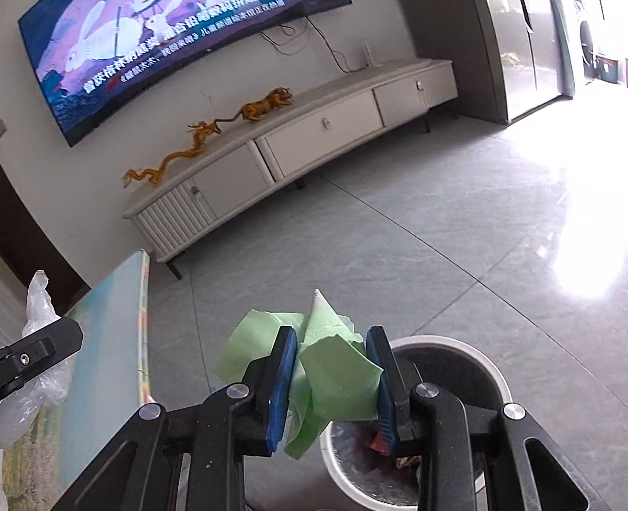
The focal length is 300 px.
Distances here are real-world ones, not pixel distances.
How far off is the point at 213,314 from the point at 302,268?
0.367 meters

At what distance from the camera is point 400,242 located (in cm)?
93.2

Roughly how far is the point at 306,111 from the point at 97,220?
118.2cm

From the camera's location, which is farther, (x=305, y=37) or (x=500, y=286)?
(x=305, y=37)

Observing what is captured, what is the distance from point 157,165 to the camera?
1.248 m

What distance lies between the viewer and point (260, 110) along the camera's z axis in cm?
121.3

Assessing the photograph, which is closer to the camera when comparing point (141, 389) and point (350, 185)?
point (141, 389)

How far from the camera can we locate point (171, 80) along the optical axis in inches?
42.32

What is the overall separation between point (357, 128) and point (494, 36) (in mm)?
894

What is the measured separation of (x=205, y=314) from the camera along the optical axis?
1.023m

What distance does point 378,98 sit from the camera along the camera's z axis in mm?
1247

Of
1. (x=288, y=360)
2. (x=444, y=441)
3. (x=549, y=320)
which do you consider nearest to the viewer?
(x=444, y=441)

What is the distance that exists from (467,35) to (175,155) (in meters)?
1.586

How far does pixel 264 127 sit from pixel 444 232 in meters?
0.813

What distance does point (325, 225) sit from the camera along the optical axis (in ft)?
3.780

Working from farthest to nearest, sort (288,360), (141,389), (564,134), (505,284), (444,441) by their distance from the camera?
(564,134), (505,284), (141,389), (288,360), (444,441)

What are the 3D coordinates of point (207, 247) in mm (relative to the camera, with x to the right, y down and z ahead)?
(-526, -41, 1391)

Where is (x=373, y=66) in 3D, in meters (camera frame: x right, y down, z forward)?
(0.321, -1.070, 1.396)

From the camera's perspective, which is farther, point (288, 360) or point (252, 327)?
point (252, 327)

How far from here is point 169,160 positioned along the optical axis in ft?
3.958

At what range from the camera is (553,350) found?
482mm

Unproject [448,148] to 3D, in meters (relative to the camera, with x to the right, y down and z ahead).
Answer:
(0.649, -0.525, 1.263)

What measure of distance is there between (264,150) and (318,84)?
0.565 meters
